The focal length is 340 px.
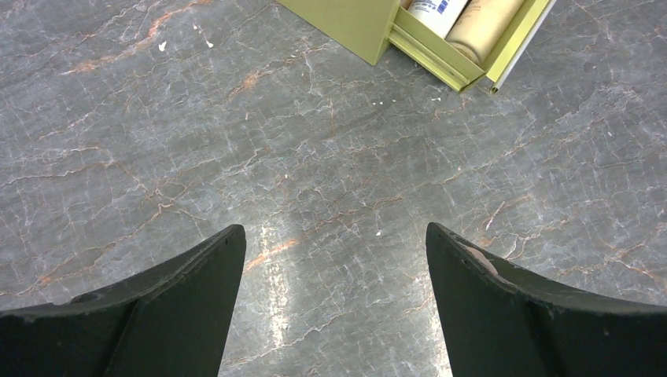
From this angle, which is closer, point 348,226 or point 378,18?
point 378,18

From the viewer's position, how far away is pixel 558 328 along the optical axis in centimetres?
6.1

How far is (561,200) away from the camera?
34.6 cm

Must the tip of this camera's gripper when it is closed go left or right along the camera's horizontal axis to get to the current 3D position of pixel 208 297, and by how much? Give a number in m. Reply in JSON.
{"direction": "left", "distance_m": 0.038}

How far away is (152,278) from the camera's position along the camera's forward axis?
0.087 metres

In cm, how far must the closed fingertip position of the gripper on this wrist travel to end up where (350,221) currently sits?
18.6

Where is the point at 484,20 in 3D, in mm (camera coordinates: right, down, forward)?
(131, -154, 305)

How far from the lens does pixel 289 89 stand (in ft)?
1.130

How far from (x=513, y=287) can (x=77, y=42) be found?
1.428ft

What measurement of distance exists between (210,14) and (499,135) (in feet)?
1.062

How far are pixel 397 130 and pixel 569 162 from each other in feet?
0.600

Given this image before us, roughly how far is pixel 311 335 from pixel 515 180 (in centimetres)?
25.5

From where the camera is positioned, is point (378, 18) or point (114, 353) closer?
point (114, 353)

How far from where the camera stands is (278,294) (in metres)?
0.324

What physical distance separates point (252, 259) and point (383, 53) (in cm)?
24.7

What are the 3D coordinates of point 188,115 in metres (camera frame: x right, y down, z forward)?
(-0.150, -0.073, 0.337)

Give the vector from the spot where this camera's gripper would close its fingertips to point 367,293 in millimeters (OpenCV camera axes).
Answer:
(30, 82, 178)

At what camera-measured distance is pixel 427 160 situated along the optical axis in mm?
344

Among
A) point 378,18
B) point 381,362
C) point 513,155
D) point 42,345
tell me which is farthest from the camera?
point 513,155

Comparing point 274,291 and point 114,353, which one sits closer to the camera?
point 114,353

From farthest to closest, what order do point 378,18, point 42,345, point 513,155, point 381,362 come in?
point 513,155, point 381,362, point 378,18, point 42,345

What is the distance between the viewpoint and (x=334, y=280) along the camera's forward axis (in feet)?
1.074

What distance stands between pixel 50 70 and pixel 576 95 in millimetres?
542

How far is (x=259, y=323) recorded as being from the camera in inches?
12.60

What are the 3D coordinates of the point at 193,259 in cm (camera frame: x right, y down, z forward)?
(-4.3, 2.1, 10.0)

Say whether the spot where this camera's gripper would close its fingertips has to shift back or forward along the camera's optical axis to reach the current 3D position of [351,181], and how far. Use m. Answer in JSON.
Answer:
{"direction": "forward", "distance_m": 0.189}

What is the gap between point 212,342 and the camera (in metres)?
0.108
